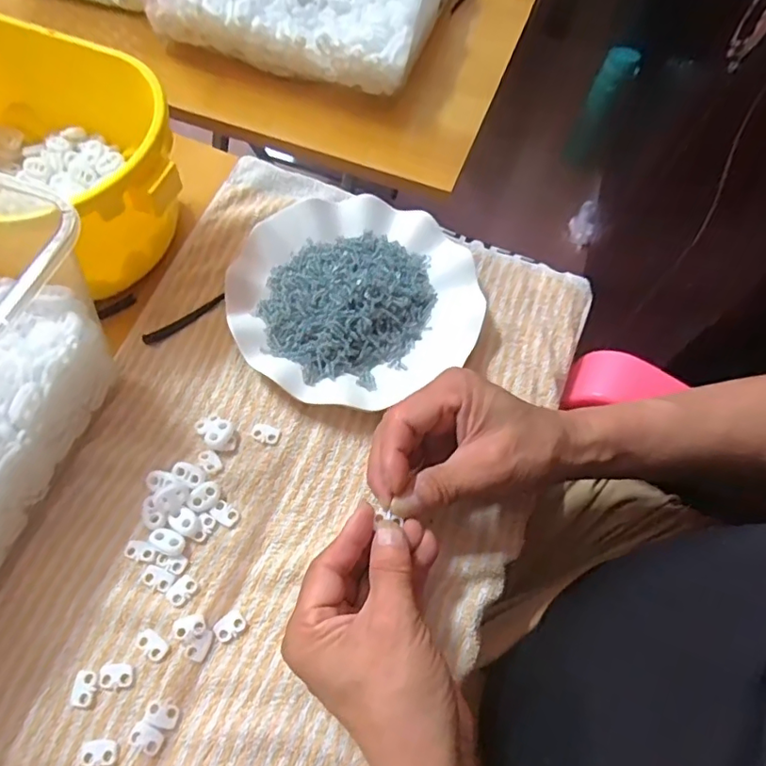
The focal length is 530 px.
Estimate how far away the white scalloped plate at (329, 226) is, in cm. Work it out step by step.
Opposite edges: (223, 300), (486, 300)
Real span: about 19.7 cm
Apparent span = 486 - 223 = 263 px
Distance = focal length * real span / apparent span = 530 * 19.7 / 263 = 39.7 cm
